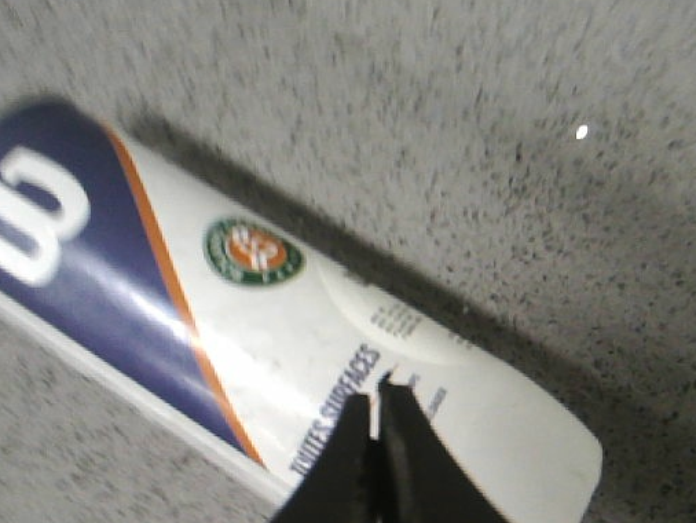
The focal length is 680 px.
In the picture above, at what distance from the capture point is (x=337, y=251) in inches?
9.97

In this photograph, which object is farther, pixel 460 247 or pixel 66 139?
pixel 460 247

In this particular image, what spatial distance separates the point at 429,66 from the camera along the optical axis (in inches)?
9.78

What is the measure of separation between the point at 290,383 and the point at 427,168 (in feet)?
0.339

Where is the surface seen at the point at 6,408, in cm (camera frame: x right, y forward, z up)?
(-13.4, 27.4, -5.8)

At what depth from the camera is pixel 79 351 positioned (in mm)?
206

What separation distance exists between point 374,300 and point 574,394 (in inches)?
3.48

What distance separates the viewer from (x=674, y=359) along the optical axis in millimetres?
231

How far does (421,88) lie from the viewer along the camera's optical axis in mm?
249

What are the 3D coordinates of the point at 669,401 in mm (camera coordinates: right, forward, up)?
(110, 231, -48)

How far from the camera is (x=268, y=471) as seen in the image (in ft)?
0.620

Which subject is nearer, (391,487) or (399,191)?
(391,487)

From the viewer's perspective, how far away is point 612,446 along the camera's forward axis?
23.3cm

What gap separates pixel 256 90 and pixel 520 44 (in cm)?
9.9

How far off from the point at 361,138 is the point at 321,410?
0.368ft

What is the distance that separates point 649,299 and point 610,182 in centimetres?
4.3

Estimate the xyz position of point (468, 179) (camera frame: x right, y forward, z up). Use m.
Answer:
(0.044, 0.245, 0.030)

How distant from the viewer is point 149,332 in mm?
191

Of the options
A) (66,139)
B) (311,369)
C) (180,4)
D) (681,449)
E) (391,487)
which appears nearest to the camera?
(391,487)

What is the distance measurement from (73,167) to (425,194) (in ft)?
0.388

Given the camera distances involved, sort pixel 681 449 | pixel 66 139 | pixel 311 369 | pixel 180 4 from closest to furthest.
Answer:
pixel 311 369 → pixel 66 139 → pixel 681 449 → pixel 180 4

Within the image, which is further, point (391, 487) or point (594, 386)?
point (594, 386)

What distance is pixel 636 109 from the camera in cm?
23.6
